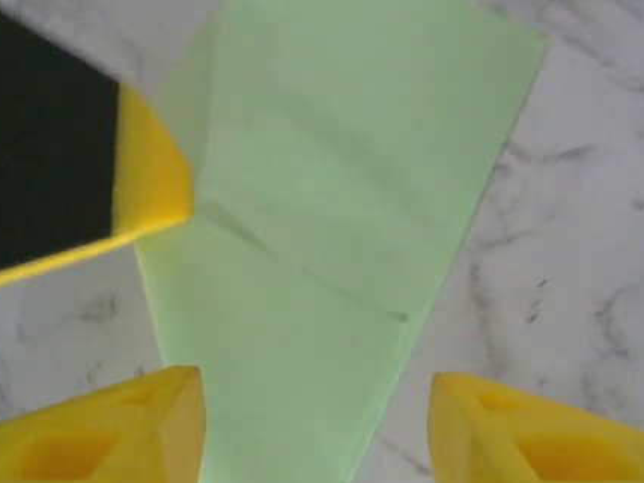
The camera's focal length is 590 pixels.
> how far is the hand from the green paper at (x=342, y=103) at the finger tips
Approximately 12.1 centimetres.
